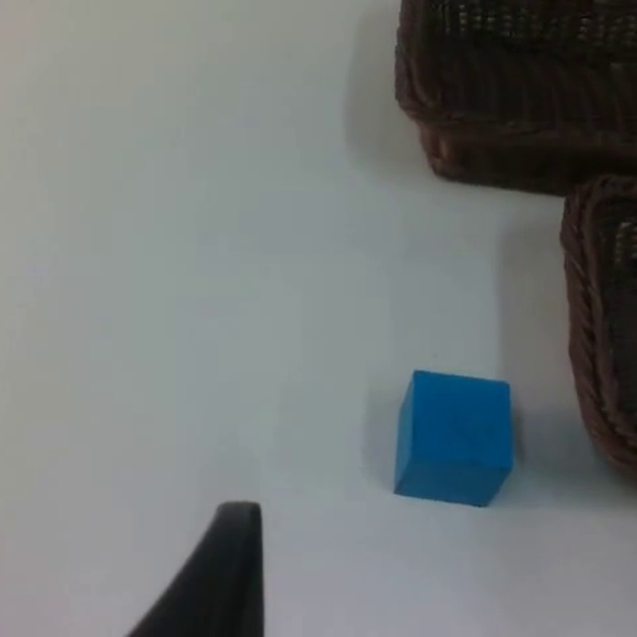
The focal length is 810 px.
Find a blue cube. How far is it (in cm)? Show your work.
Location: (457, 438)
Opposite edges: (448, 500), (464, 377)
Span in the image = √((464 − 448)² + (500 − 377)²) = 124 px
True span ≈ 6.4 cm
Distance = focal length × true span / span in the image = 810 × 6.4 / 124 = 41.8 cm
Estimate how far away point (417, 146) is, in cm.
57.2
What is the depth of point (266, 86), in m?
0.60
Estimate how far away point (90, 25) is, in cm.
62.8
